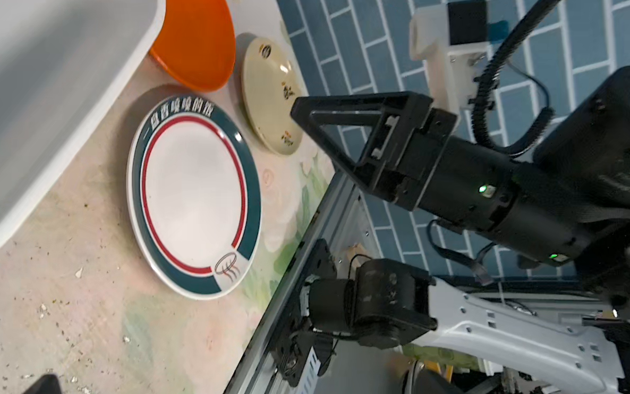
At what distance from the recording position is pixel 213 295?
324 mm

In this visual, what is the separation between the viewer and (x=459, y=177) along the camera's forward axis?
258 millimetres

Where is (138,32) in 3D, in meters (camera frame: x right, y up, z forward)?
(-0.117, 0.102, 0.214)

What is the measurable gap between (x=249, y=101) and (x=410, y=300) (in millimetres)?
282

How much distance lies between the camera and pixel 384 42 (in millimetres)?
617

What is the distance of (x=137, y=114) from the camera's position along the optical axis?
0.931ft

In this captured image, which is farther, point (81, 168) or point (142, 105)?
point (142, 105)

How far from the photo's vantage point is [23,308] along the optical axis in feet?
0.62

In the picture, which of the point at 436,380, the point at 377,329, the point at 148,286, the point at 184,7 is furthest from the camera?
the point at 377,329

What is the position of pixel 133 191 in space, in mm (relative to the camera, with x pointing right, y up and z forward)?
(-141, 3, 254)

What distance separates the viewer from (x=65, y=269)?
214 millimetres

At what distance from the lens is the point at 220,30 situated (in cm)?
38.5

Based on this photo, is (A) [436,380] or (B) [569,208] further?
(B) [569,208]

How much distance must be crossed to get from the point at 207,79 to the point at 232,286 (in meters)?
0.20

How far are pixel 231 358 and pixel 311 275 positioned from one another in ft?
0.58

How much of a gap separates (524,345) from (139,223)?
395mm

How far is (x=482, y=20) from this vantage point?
11.30 inches

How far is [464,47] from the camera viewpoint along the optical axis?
0.944 ft

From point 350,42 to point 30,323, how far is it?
589 mm

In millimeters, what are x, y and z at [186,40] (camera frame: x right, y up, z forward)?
(-134, 151, 344)

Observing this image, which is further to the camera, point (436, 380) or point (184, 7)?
point (184, 7)

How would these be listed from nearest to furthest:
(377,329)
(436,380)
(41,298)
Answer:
(436,380) → (41,298) → (377,329)

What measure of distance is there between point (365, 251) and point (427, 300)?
32.3 cm
